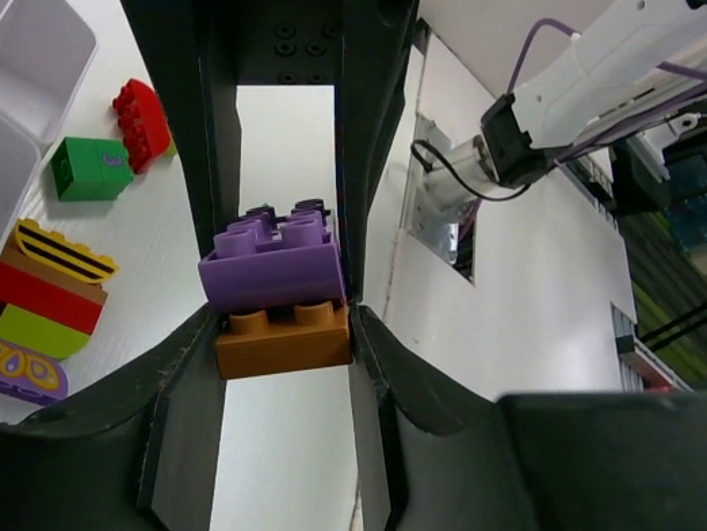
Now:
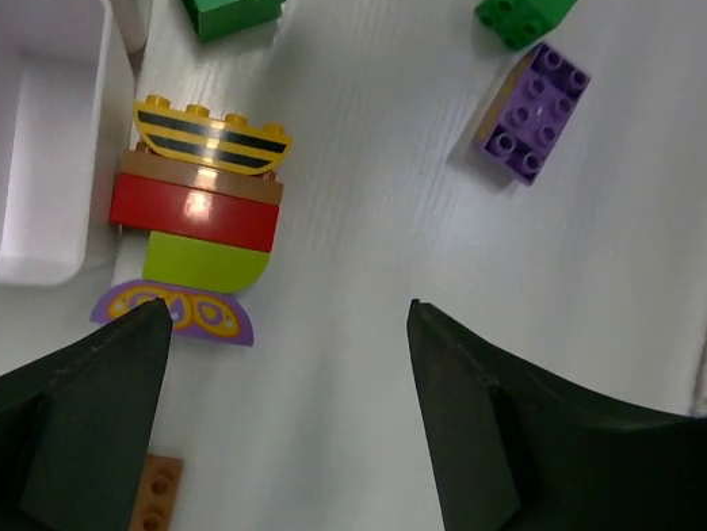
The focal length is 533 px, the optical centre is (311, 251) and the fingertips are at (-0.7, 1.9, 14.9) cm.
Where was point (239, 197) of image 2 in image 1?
[75, 294]
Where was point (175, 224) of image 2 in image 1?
[27, 302]
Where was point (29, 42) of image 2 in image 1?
out of view
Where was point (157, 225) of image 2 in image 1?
[14, 301]
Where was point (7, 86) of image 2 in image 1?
out of view
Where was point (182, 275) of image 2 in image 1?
[23, 339]
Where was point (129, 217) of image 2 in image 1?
out of view
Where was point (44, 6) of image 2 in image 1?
out of view
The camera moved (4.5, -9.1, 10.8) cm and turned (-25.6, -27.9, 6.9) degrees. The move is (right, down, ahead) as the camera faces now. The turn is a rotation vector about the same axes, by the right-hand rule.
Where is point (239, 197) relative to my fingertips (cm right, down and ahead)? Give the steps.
Same point in image 1: (75, 294)
Lens distortion: small
Without the rotation = (75, 294) rotated by (25.6, 27.9, -6.9) degrees = (339, 62)
Disparity in y = 62 - 197 = -135 px
Pixels from centre = 62 - 251 = -189 px
Depth = (focal length * move down - pixels from centre * move ahead) / disparity = (533 * (-9.1) - (-189) * 10.8) / (-135) = (-4850.3 - (-2041.2)) / (-135) = -2809.1 / (-135) = 20.8 cm
Right of the camera = (x - centre x) * depth / focal length = (239 - 311) * 20.8 / 533 = -2.8 cm
Down from the camera = (y - centre y) * depth / focal length = (197 - 251) * 20.8 / 533 = -2.1 cm
From the fingertips = (right, down, depth) - fingertips = (-2.8, -2.1, 20.8) - (-0.7, 1.9, 14.9) = (-2.1, -4.0, 5.9) cm
Would closing now pinch that exact spot? no
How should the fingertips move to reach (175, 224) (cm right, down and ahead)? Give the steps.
Same point in image 1: (27, 302)
Lens distortion: small
Without the rotation = (27, 302) rotated by (25.6, 27.9, -6.9) degrees = (300, 77)
Disparity in y = 77 - 224 = -147 px
Pixels from centre = 77 - 251 = -174 px
Depth = (focal length * move down - pixels from centre * move ahead) / disparity = (533 * (-9.1) - (-174) * 10.8) / (-147) = (-4850.3 - (-1879.2)) / (-147) = -2971.1 / (-147) = 20.2 cm
Right of the camera = (x - centre x) * depth / focal length = (175 - 311) * 20.2 / 533 = -5.2 cm
Down from the camera = (y - centre y) * depth / focal length = (224 - 251) * 20.2 / 533 = -1.0 cm
From the fingertips = (right, down, depth) - fingertips = (-5.2, -1.0, 20.2) - (-0.7, 1.9, 14.9) = (-4.5, -2.9, 5.3) cm
Would closing now pinch that exact spot? no
